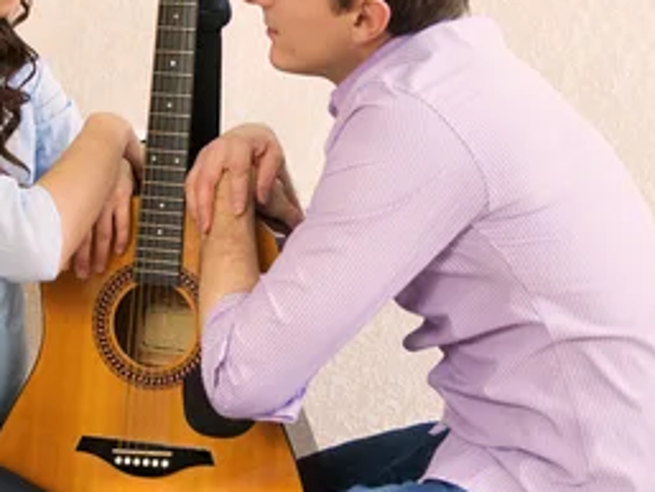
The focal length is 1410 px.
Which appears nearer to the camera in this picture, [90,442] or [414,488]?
[414,488]

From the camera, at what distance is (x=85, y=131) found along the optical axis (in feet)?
5.99

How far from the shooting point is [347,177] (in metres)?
1.34

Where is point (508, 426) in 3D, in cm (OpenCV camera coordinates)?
(17, 17, 138)

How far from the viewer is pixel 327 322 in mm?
1342

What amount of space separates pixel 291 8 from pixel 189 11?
282mm

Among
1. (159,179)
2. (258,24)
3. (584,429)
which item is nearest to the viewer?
(584,429)

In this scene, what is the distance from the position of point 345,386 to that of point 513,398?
3.97 ft

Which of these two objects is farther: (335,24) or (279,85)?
(279,85)

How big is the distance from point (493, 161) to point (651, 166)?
119 cm

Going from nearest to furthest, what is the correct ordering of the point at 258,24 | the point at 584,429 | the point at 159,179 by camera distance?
the point at 584,429 < the point at 159,179 < the point at 258,24

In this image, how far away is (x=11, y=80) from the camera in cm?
198

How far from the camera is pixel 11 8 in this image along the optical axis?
1.86 m

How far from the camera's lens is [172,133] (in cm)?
173

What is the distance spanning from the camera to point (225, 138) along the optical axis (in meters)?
1.63

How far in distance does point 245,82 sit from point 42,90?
20.7 inches

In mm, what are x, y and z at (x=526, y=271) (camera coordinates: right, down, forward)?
(187, 23, 1356)

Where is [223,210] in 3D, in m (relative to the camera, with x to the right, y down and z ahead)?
(-0.12, -0.04, 1.59)

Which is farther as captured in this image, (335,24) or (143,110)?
(143,110)

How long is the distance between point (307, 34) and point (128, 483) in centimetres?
60

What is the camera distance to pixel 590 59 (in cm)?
244

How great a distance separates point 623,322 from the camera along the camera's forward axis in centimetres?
137

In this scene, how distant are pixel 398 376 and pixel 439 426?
2.33ft
